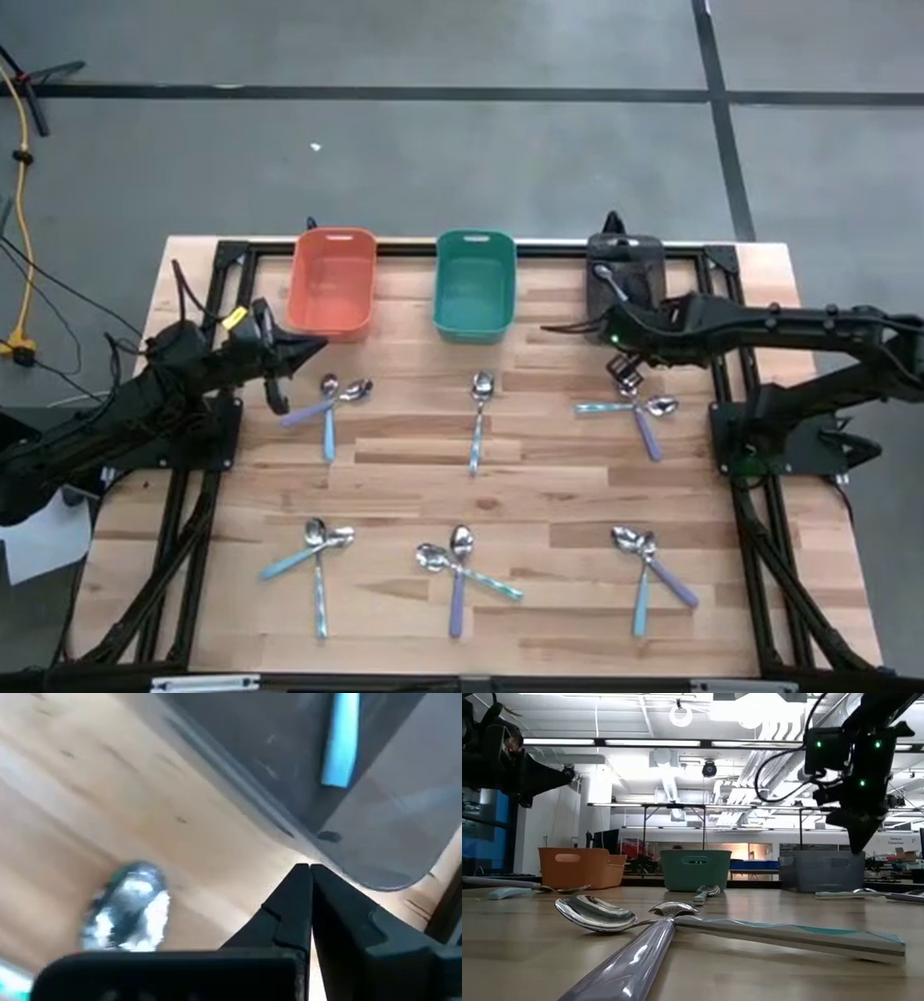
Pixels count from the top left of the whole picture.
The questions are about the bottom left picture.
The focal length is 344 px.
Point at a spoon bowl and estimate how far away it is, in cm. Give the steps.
Location: (129, 908)
Edge pixels: (90, 906), (168, 906)
Size in pixels = 168 − 90 = 78 px
Real size ≈ 3.5 cm
Depth = focal length × real size ÷ size in pixels = 344 × 3.5 ÷ 78 = 15.4 cm
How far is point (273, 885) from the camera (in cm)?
18.9
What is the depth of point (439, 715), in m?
0.216
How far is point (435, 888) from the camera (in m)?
0.231
